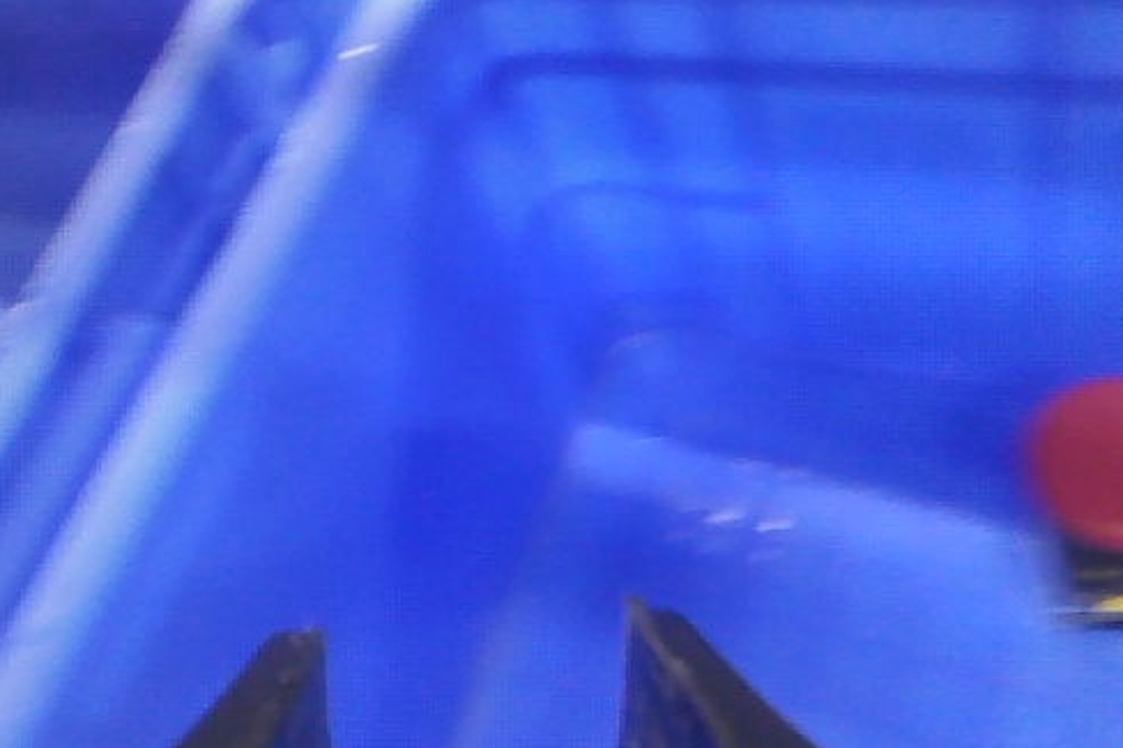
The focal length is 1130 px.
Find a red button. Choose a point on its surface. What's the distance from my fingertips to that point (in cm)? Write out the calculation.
Where the fingertips would meet: pixel (479, 705), depth ~ 11.7 cm
Red button: pixel (1114, 438), depth ~ 24.1 cm
Ahead = object depth - fingertip depth = 24.1 - 11.7 = 12.4 cm
Right of the fingertips ~ 13.7 cm
Down from the fingertips ~ -2.3 cm
Distance = sqrt(ahead**2 + right**2 + down**2) = sqrt(12.4**2 + 13.7**2 + (-2.3)**2) = 18.6 cm
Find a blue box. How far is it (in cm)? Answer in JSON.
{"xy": [675, 254], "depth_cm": 33.7}
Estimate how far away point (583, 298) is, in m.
0.360
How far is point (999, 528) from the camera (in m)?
0.313
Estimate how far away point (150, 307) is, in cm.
28.7
